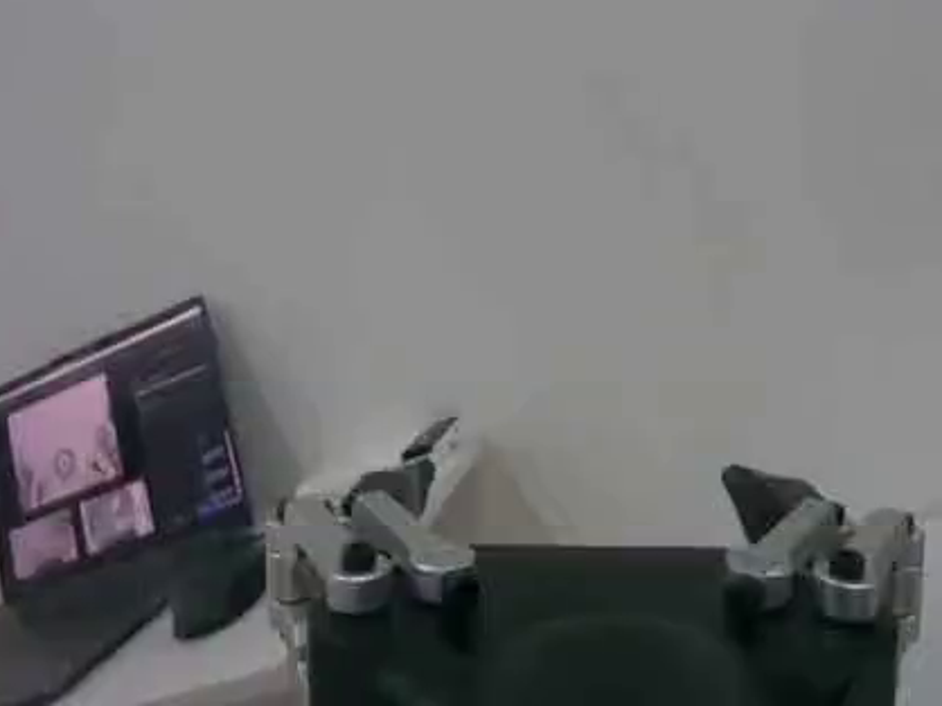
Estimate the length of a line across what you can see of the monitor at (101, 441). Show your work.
Physical size ≈ 24.7 cm
Endpoints: (74, 353), (136, 551)
Size in pixels = √((136 − 74)² + (551 − 353)²) = 207 px
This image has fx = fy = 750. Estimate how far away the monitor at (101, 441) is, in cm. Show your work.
Distance = focal length × physical size ÷ size in pixels = 750 × 24.7 ÷ 207 = 89.5 cm
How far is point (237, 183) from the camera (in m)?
0.806
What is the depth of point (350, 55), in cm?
74.4
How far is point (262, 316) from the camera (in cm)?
82.5
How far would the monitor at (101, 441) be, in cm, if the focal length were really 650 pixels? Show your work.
Distance = focal length × physical size ÷ size in pixels = 650 × 24.7 ÷ 207 = 77.6 cm
